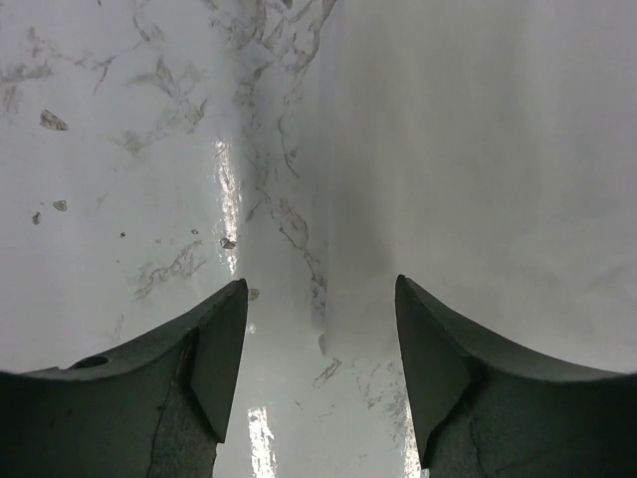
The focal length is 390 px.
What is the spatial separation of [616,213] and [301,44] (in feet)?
0.499

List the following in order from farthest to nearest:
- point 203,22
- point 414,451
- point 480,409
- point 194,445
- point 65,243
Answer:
point 414,451 → point 65,243 → point 203,22 → point 194,445 → point 480,409

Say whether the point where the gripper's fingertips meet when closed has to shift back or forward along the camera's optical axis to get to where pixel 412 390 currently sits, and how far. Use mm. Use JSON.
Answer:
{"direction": "back", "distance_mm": 29}

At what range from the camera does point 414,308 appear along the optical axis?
116 millimetres

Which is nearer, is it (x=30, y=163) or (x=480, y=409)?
(x=480, y=409)

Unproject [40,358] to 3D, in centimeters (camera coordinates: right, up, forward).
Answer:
(-13.2, -5.5, 18.0)

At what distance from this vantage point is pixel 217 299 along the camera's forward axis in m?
0.119

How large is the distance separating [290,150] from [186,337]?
0.303ft

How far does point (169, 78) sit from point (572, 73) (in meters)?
0.158

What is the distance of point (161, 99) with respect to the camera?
0.497 feet

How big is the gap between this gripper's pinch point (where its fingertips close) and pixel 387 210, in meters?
0.045

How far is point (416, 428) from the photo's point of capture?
116mm

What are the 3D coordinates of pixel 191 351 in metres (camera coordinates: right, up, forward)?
(-0.030, -0.025, 0.086)

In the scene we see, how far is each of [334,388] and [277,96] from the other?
135 millimetres

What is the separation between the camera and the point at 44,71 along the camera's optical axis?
14.8 centimetres

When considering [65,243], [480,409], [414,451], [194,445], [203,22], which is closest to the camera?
[480,409]

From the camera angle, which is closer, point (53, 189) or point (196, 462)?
point (196, 462)

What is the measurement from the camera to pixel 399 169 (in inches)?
6.35

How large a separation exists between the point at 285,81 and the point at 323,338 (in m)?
0.112

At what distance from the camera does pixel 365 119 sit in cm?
15.6

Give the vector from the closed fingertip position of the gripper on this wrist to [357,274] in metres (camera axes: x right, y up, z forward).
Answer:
(0.017, 0.004, 0.024)

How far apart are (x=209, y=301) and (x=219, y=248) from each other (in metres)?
0.057

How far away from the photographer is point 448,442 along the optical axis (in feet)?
0.280

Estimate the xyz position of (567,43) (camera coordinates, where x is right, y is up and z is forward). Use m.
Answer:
(0.095, 0.077, 0.150)

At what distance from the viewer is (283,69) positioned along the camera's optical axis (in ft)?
0.492

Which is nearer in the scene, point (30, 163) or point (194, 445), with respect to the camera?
point (194, 445)

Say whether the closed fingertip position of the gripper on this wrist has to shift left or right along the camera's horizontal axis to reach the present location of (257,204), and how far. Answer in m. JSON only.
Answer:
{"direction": "left", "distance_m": 0.026}
